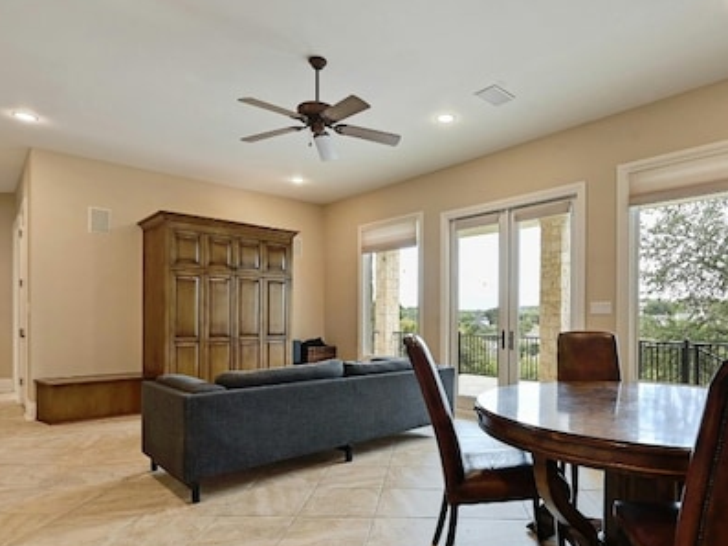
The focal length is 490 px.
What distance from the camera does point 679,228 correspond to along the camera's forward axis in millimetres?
3628

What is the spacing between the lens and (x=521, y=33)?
2950 millimetres

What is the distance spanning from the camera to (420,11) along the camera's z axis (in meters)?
2.81

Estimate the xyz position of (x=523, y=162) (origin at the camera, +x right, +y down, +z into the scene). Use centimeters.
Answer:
(158, -107, 473)

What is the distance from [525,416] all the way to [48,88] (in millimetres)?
4182

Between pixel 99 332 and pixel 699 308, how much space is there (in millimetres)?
5886

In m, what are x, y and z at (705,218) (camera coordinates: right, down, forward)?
(2.60, -0.41, 3.50)

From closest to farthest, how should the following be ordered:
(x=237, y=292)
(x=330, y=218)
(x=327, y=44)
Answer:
1. (x=327, y=44)
2. (x=237, y=292)
3. (x=330, y=218)

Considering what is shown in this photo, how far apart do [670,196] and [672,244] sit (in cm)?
38

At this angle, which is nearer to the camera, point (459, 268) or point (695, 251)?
point (695, 251)

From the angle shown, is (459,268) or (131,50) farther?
(459,268)

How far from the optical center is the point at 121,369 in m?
5.82

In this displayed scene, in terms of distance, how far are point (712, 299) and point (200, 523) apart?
3749 mm

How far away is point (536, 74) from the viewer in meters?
3.42

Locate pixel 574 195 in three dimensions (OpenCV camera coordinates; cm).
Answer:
(189, -68, 423)

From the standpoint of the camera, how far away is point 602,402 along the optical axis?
200 centimetres

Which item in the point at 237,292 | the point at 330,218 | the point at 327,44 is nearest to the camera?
the point at 327,44

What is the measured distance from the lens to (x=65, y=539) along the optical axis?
253 cm

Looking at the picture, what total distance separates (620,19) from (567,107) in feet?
3.88

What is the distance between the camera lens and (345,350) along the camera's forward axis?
6.91 m

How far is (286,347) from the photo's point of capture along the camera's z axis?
625cm

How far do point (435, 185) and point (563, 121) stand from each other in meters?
1.78

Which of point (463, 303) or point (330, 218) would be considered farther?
point (330, 218)
